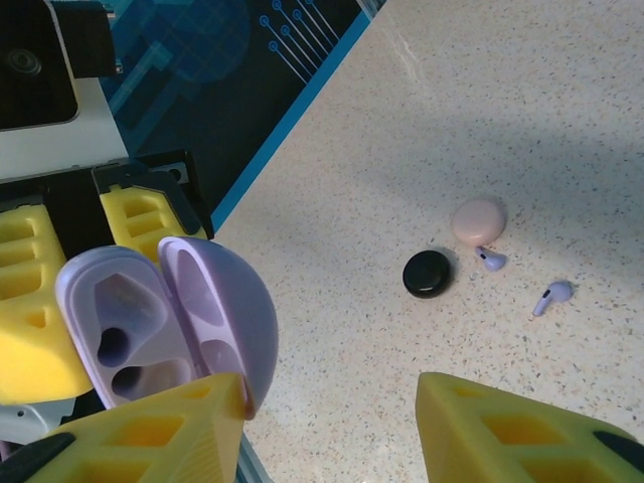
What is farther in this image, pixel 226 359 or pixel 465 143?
pixel 465 143

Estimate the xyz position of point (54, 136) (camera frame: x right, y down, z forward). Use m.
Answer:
(-0.101, -0.041, 0.146)

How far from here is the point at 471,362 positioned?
33.1cm

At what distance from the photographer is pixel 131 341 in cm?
8.8

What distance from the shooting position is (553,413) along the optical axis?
6.8 centimetres

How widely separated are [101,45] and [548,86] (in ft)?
1.423

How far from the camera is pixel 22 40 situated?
0.379 ft

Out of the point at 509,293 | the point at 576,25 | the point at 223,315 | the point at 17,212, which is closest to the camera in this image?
the point at 223,315

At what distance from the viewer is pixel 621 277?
0.293m

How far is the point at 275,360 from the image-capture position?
0.311 feet

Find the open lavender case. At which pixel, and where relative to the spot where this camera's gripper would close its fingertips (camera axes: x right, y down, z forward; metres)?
(122,303), offset (-0.047, -0.021, -0.004)

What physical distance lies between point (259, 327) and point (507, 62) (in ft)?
1.649

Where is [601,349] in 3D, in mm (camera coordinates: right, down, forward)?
(199, 75, 280)

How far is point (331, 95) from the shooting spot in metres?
0.686

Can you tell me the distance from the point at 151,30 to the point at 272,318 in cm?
67.9

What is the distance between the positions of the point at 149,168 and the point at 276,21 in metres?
0.671

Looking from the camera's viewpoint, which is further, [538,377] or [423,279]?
[423,279]

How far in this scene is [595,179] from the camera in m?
0.339
